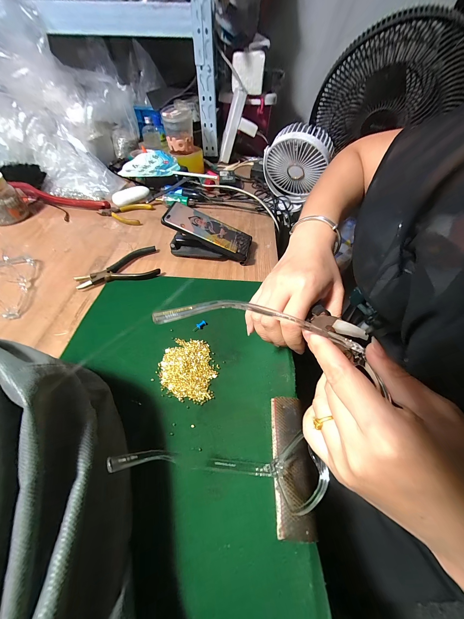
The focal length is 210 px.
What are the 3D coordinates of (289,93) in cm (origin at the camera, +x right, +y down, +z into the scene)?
(22.1, -82.9, 82.4)

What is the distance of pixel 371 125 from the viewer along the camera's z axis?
639 millimetres

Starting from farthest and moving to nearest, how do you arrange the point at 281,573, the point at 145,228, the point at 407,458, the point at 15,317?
the point at 145,228
the point at 15,317
the point at 281,573
the point at 407,458

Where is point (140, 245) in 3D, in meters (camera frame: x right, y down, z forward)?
(-0.191, -0.133, 0.447)

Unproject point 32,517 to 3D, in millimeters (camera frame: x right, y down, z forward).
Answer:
(-119, 124, 128)

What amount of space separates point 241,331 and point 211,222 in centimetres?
22.6

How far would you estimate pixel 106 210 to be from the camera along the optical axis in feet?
1.652

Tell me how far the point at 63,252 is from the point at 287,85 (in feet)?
3.198

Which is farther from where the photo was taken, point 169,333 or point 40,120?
point 40,120

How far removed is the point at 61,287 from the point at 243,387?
0.354m

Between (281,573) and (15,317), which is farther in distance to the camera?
(15,317)

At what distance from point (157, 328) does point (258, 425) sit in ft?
0.618

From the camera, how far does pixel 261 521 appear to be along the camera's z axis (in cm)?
19.5

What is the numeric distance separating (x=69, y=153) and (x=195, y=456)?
68.5 cm

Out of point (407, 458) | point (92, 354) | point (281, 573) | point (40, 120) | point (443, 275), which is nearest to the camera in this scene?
point (407, 458)

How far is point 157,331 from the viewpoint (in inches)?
12.34

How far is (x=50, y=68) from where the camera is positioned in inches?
21.86

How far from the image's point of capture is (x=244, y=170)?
2.350 feet

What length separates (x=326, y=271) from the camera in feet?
0.650

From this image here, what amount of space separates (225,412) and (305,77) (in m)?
1.250

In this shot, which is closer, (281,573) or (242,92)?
(281,573)

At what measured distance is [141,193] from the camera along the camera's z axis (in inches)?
20.99

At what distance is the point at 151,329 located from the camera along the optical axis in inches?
12.37
